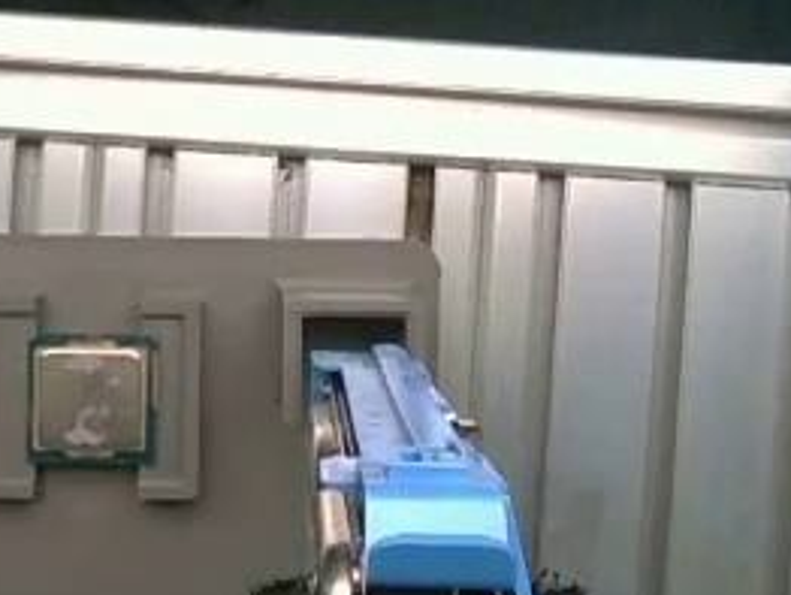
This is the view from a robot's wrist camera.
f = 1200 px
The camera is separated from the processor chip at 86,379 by 34.1 cm.
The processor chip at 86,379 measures 3.4 cm across.
